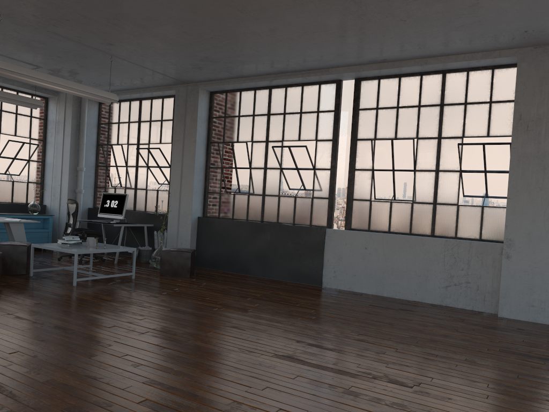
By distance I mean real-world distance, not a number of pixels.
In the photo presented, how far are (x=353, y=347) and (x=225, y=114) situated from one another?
18.0 feet

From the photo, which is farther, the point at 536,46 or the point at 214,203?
the point at 214,203

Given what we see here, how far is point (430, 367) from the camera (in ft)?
12.1

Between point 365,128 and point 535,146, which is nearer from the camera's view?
point 535,146

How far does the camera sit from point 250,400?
2840 mm

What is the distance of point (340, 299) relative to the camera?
6310 mm

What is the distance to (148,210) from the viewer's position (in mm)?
9409

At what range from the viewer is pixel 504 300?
19.0 ft

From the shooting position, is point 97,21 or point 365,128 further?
point 365,128

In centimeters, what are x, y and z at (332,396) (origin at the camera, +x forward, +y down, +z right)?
(298, 111, 36)

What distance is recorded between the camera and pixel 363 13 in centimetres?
501

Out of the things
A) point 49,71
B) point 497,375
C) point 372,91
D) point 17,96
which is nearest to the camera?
point 497,375

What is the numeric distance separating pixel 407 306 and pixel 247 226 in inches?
119

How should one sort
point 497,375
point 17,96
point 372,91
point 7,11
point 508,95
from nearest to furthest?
point 497,375 → point 7,11 → point 508,95 → point 372,91 → point 17,96

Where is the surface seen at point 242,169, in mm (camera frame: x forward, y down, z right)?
(8242, -857, -553)

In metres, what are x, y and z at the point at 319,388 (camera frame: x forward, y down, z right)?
(3.11, 1.10, 0.29)

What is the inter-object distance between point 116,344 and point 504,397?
9.34ft

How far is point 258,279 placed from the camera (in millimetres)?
7529

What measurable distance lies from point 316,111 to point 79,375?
18.1 feet

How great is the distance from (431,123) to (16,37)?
5.84m

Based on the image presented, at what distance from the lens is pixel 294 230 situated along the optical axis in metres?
7.51

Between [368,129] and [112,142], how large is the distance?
5.62 meters

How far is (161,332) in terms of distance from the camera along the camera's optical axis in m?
4.17
